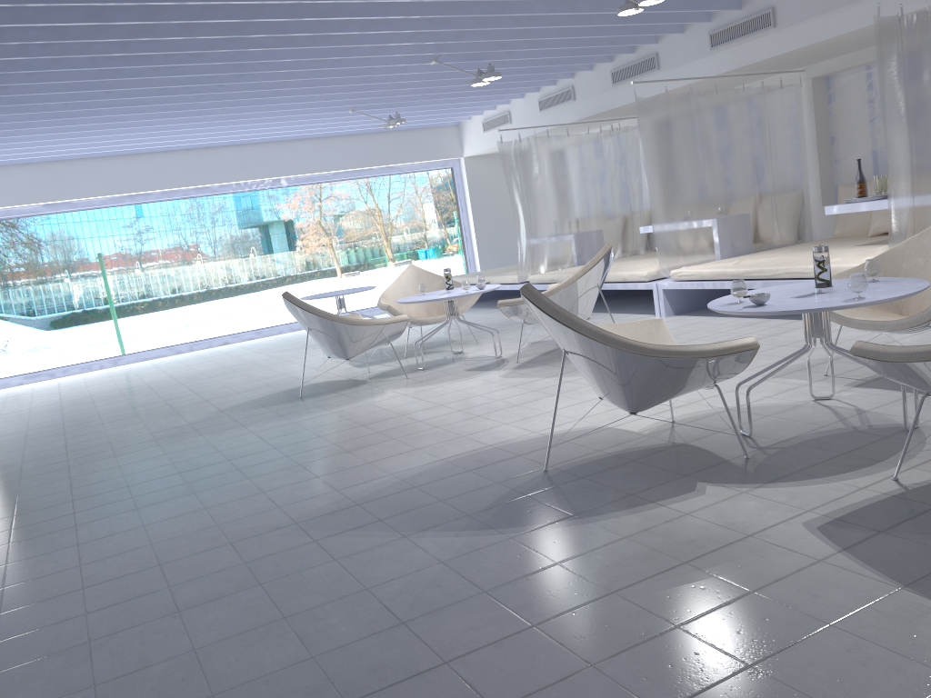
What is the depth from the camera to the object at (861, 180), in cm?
614.8
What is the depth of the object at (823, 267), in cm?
324.6
